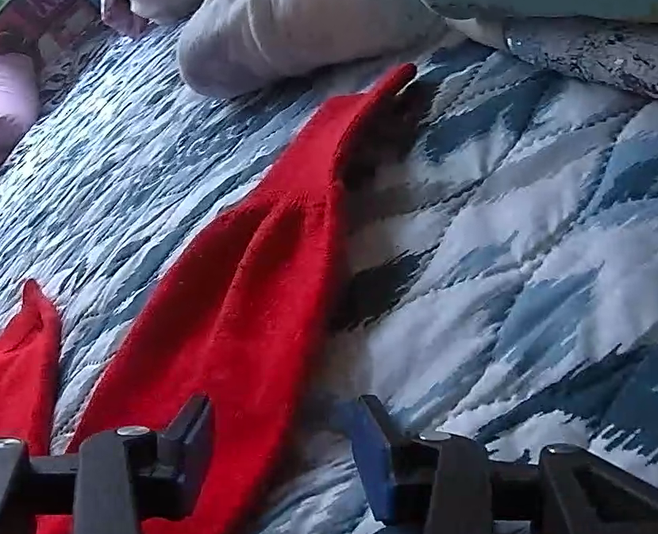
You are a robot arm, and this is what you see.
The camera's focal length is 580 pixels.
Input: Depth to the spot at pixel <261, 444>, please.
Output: Its depth is about 16.9 centimeters.
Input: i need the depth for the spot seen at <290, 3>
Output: Depth: 30.8 centimeters.
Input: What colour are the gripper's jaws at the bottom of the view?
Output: The gripper's jaws are mostly black.
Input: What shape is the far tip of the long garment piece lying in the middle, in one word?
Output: Pointed
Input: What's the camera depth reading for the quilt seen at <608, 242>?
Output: I'd estimate 14.4 centimeters.
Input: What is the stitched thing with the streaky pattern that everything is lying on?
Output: A quilted bed cover
